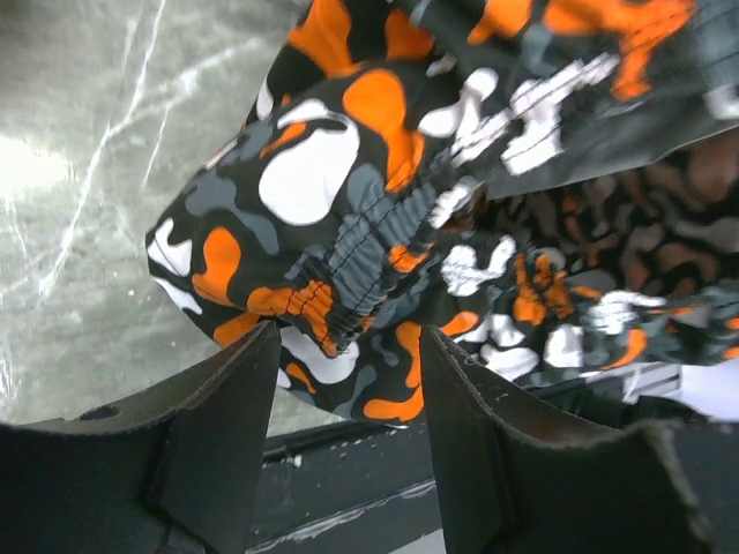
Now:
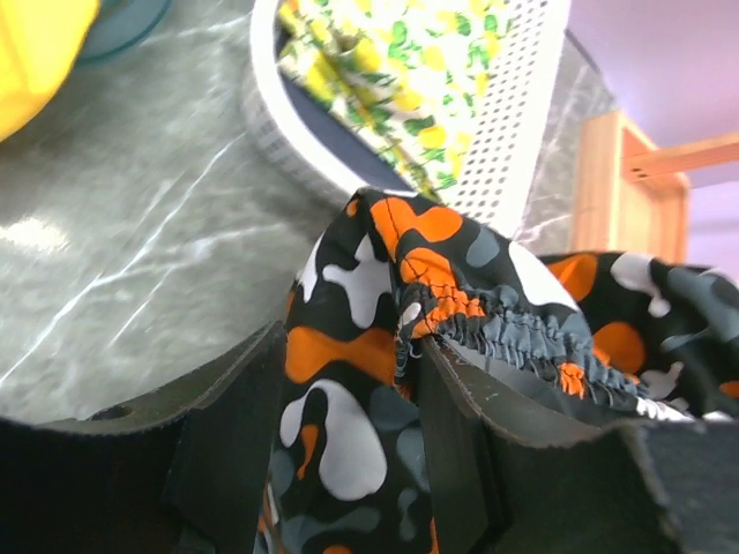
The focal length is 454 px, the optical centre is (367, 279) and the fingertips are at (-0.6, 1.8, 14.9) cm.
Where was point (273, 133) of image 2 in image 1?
out of view
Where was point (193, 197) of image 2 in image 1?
[162, 30]
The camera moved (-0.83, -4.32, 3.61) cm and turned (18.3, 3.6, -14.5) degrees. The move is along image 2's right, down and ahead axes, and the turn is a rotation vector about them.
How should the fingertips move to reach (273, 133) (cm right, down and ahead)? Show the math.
Same point in image 1: out of view, so can't triangulate
Depth ≈ 27.2 cm
Right of the camera = (x - centre x) × depth / focal length = (273 - 367) × 27.2 / 454 = -5.6 cm
Down from the camera = (y - centre y) × depth / focal length = (133 - 279) × 27.2 / 454 = -8.7 cm
Offset = (right, down, depth) - fingertips = (-5.6, -8.7, 27.2) - (-0.6, 1.8, 14.9) = (-5.0, -10.5, 12.3) cm
Between the fingers? no
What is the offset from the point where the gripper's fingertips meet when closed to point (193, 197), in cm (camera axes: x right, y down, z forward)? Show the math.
Same point in image 1: (162, 30)
Lens distortion: too large to triangulate
Depth ≈ 29.3 cm
Right of the camera = (x - centre x) × depth / focal length = (193 - 367) × 29.3 / 454 = -11.2 cm
Down from the camera = (y - centre y) × depth / focal length = (197 - 279) × 29.3 / 454 = -5.3 cm
Offset = (right, down, depth) - fingertips = (-11.2, -5.3, 29.3) - (-0.6, 1.8, 14.9) = (-10.6, -7.1, 14.4) cm
Between the fingers? no
